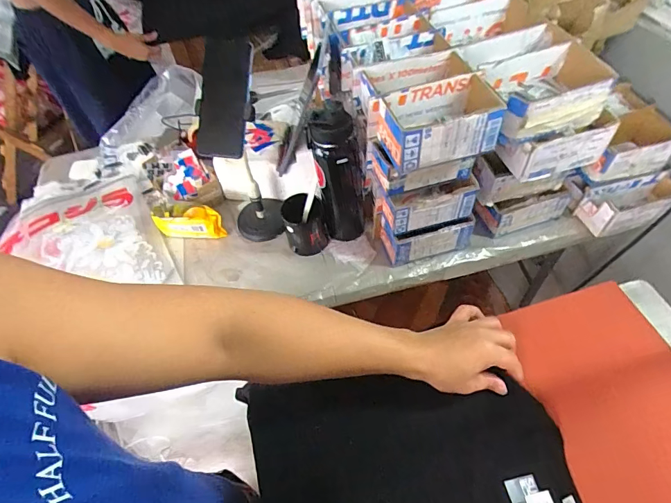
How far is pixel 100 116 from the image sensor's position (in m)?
1.537

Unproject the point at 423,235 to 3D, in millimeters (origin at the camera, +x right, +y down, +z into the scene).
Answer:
(159, -28, 738)

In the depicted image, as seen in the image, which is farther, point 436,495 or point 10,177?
point 10,177

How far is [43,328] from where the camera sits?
0.766 feet

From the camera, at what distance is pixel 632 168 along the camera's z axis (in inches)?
29.58

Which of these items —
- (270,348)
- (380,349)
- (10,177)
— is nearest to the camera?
(270,348)

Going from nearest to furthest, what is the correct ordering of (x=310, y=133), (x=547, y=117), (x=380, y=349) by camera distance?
(x=380, y=349) → (x=547, y=117) → (x=310, y=133)

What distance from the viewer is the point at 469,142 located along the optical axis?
57.8 centimetres

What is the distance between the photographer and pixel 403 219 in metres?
0.698

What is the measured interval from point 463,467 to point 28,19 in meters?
1.643

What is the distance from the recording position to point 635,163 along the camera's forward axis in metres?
0.742

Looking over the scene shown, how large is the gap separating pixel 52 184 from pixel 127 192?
21.1 cm

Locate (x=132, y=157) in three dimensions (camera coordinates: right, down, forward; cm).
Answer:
(-50.9, -23.6, 102.9)

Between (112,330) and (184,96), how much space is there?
1.229m

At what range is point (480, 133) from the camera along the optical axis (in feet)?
1.868

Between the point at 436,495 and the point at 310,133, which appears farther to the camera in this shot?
the point at 310,133

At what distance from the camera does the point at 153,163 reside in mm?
948

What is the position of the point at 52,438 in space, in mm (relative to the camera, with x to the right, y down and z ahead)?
(-147, 97, 213)

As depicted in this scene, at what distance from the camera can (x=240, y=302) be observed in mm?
366

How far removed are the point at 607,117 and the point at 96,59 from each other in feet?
5.048

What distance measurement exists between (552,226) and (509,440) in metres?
0.528

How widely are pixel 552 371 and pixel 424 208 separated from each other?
12.03 inches

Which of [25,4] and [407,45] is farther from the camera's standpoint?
[25,4]
